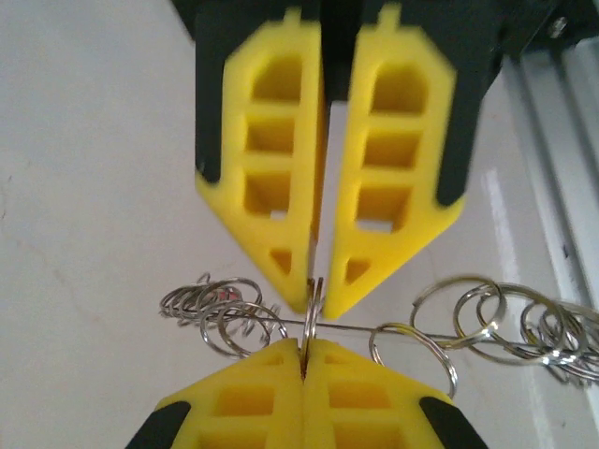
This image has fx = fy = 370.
Operator: Need the closer of the aluminium rail at (562,168) and the spot at pixel (412,16) to the camera.
Robot: The spot at pixel (412,16).
Operator: I'd like the distance from the camera to the spot at pixel (101,166).
Robot: 0.355m.
Operator: camera to the spot at pixel (65,242) distance pls
Robot: 0.333m.
Operator: Give me the depth of the spot at pixel (467,259).
Robot: 0.264m.
Operator: what depth is the spot at pixel (254,321) at
Robot: 0.274m.
Operator: Judging from the image, how far is the spot at pixel (451,238) from the aluminium rail at (562,168)?
Robot: 0.100m.
